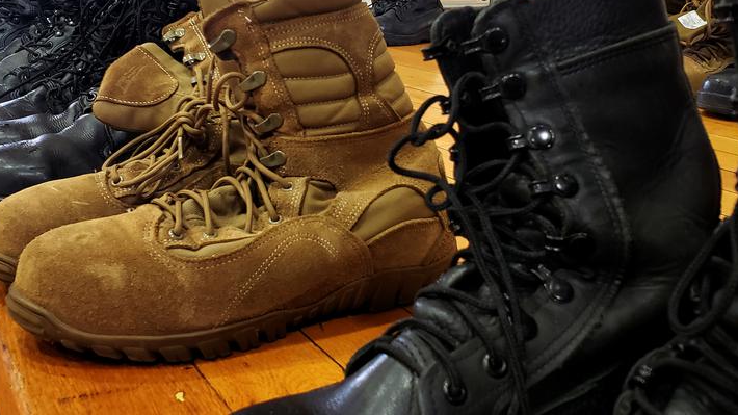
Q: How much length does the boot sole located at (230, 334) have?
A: 27.7 centimetres end to end.
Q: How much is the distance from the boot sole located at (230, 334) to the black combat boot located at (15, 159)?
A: Around 30.3 centimetres.
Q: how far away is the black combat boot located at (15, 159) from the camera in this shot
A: The camera is 98.7 centimetres from the black combat boot located at (15, 159).
